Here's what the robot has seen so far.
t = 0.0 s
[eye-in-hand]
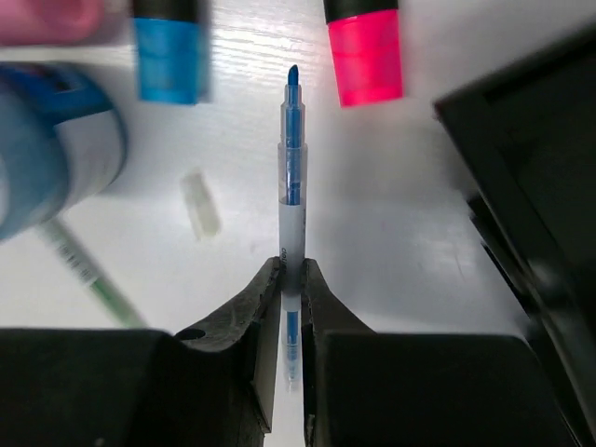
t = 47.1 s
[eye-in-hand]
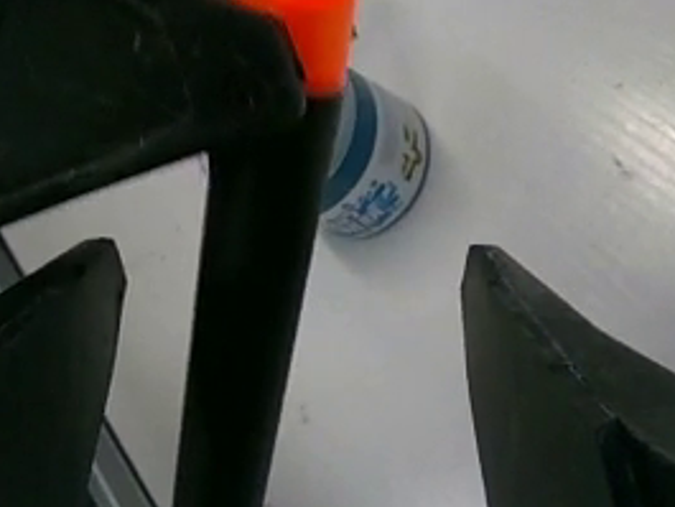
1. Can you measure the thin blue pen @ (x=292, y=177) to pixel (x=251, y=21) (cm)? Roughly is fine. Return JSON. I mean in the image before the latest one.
{"result_cm": 8}
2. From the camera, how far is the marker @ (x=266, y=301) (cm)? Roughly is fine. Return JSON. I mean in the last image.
{"result_cm": 13}
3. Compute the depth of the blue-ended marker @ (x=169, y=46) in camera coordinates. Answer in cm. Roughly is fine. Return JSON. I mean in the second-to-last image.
{"result_cm": 15}
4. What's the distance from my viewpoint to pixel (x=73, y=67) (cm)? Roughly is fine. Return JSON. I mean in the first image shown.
{"result_cm": 17}
